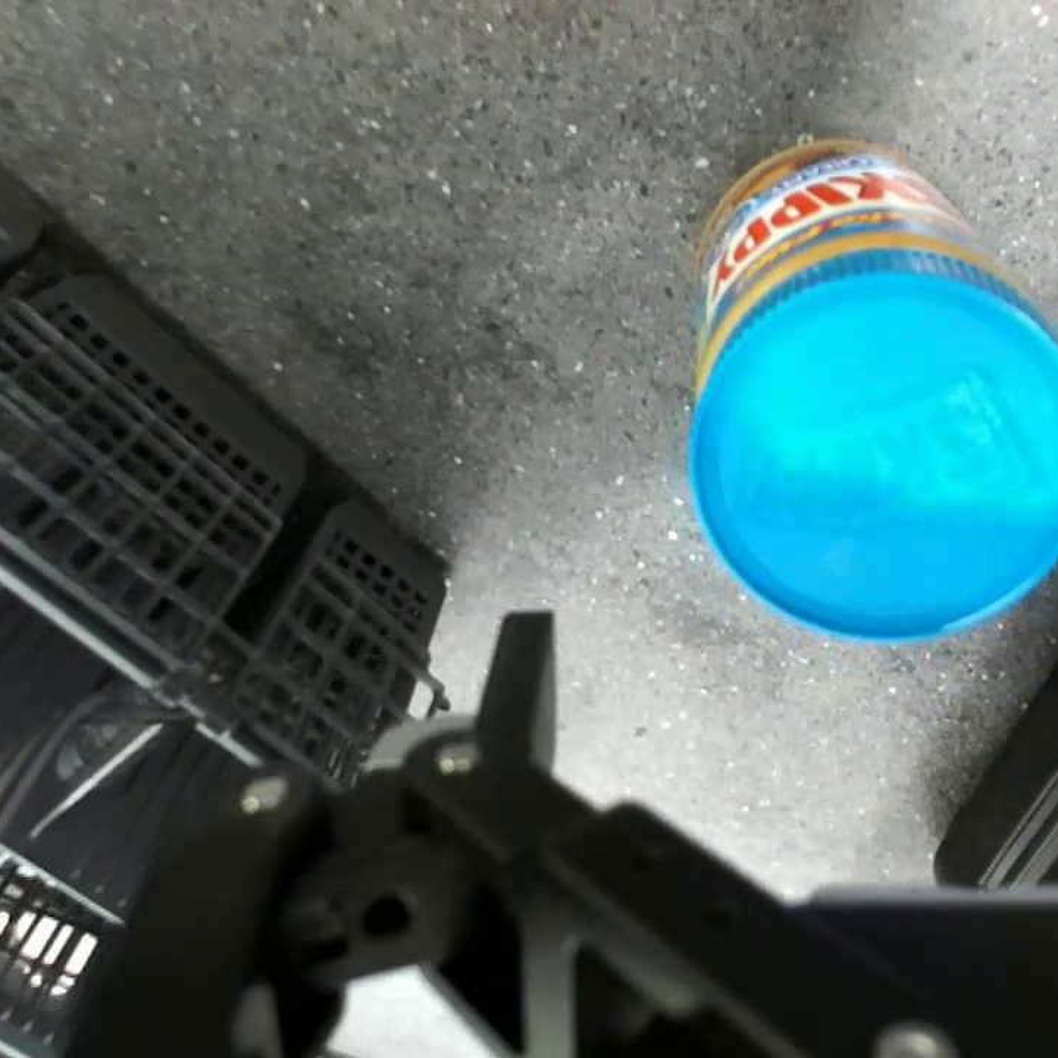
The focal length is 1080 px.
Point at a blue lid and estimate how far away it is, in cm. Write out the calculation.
Location: (895, 423)
Edge pixels: (792, 290), (990, 616)
Span in the image = √((990 - 792)² + (616 - 290)²) = 381 px
Actual span ≈ 6.8 cm
Depth = focal length · actual span / span in the image = 1080 · 6.8 / 381 = 19.3 cm
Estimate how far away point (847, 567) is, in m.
0.191
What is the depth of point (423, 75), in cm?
28.7
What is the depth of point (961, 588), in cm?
18.9
